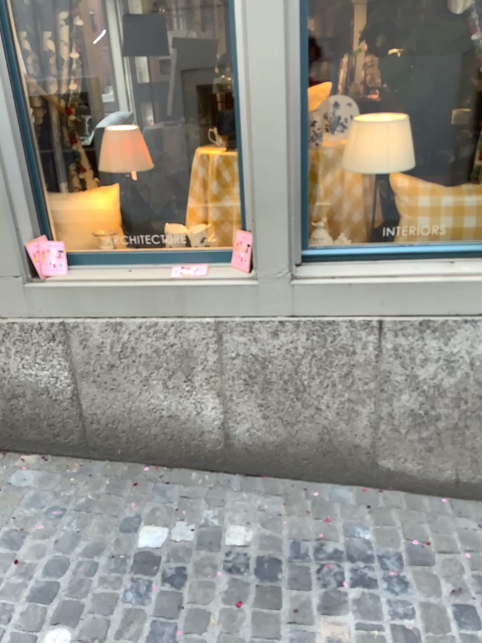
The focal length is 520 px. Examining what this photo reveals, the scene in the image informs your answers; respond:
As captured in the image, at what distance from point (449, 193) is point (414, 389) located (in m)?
0.77

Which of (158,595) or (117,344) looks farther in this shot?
(117,344)

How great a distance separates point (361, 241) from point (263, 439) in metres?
0.93

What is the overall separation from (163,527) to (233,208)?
130 centimetres

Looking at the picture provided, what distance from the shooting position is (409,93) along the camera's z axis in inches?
115

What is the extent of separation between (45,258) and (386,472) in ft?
5.41

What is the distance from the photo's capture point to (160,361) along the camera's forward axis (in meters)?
2.15

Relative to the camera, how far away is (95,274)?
2.12 metres

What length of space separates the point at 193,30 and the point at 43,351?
87.0 inches

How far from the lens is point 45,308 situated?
212 centimetres

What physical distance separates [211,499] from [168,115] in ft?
7.88

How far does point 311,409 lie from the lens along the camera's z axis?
2141 millimetres

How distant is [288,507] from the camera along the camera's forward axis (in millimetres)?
2109

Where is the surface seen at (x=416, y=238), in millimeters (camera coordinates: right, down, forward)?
(699, -300, 2076)

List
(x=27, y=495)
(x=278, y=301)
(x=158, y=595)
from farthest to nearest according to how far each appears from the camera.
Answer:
(x=27, y=495) → (x=278, y=301) → (x=158, y=595)

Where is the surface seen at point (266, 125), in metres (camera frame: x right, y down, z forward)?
(0.09, -0.64, 1.78)

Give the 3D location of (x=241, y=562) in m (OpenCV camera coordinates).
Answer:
(0.00, 0.88, 1.86)

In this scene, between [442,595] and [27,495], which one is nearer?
[442,595]

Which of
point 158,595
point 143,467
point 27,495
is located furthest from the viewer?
point 143,467

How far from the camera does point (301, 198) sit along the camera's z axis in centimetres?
190

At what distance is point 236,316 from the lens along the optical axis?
6.70 ft

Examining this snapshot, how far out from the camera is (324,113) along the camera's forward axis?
241cm
